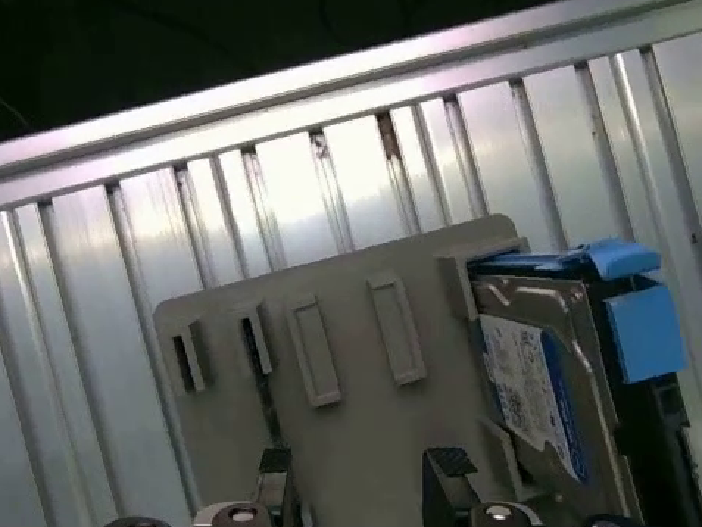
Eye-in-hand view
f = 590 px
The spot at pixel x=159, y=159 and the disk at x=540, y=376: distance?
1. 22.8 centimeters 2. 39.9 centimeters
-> 1. 22.8 centimeters
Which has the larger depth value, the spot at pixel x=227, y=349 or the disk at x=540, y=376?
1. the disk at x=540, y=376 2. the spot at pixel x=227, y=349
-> 2. the spot at pixel x=227, y=349
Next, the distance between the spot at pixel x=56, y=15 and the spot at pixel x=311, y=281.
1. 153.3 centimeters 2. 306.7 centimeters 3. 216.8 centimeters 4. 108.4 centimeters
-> 4. 108.4 centimeters
